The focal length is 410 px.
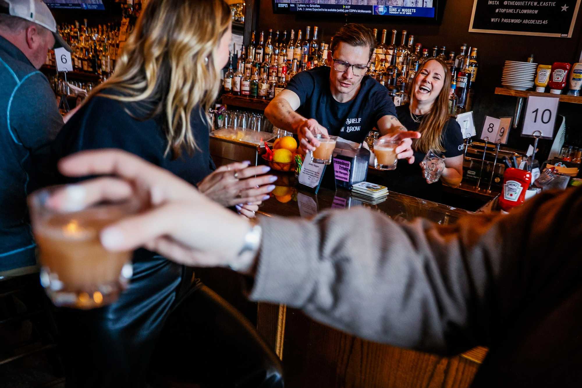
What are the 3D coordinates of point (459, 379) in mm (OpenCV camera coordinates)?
(566, 622, 1396)

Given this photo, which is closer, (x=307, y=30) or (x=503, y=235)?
(x=503, y=235)

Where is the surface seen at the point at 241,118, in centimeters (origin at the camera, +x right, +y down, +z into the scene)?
(-45, -68, 372)

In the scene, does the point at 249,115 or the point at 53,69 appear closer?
the point at 249,115

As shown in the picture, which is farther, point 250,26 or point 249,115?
point 250,26

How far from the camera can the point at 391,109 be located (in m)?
2.81

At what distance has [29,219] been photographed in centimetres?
187

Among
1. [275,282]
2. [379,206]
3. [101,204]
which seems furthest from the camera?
[379,206]

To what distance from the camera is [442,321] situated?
778 millimetres

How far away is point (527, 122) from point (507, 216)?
2131mm

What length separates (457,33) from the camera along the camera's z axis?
361 centimetres

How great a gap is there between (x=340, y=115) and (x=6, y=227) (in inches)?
80.5

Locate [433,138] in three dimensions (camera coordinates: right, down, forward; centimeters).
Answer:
(107, -42, 314)

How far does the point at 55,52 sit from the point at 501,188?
3.84 meters

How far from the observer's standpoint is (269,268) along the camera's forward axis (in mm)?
672

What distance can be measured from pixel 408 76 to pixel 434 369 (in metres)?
2.79

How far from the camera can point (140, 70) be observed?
137 cm

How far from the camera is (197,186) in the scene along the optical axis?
5.14ft

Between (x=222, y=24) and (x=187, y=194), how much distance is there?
1.04 m

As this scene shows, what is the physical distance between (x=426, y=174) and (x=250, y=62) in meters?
2.67

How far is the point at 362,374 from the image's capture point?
5.35ft

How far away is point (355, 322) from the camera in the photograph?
745 mm

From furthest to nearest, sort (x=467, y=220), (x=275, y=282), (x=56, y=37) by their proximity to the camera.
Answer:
(x=56, y=37) → (x=467, y=220) → (x=275, y=282)
